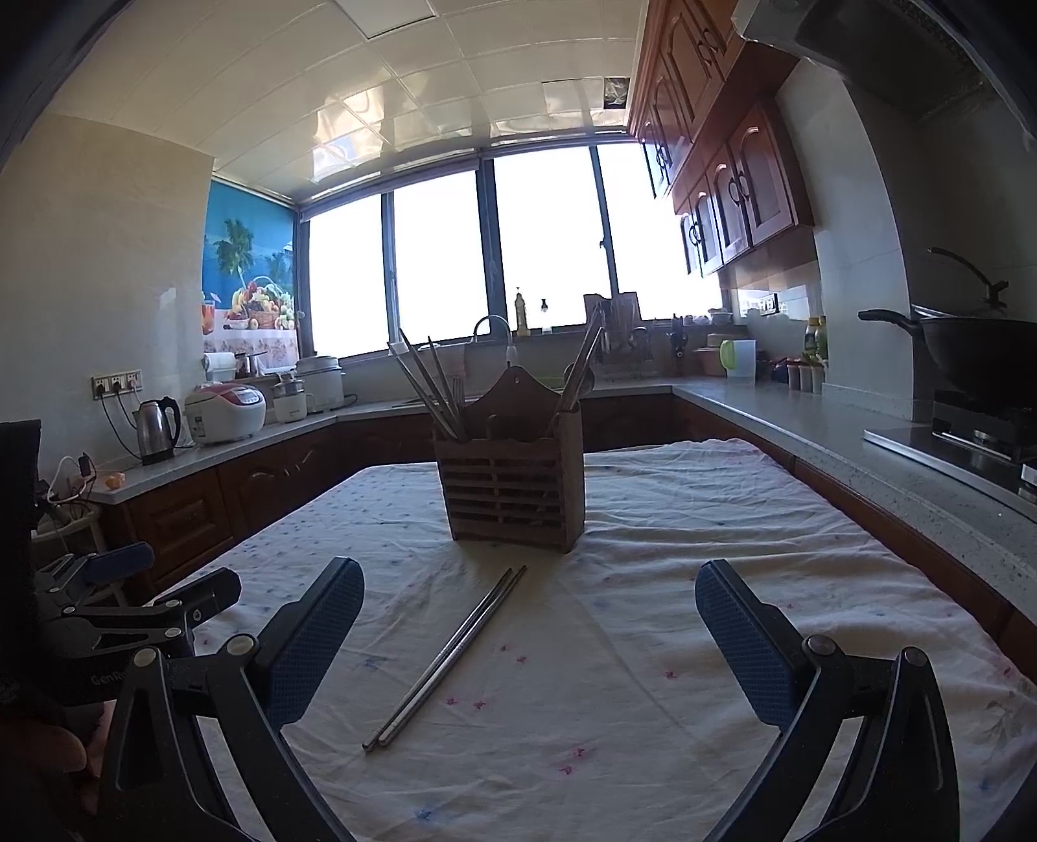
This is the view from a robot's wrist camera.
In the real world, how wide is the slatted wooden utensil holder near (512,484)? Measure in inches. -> That'd be about 6.2 inches.
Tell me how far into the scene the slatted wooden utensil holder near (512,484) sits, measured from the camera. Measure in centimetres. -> That's 39.9 centimetres.
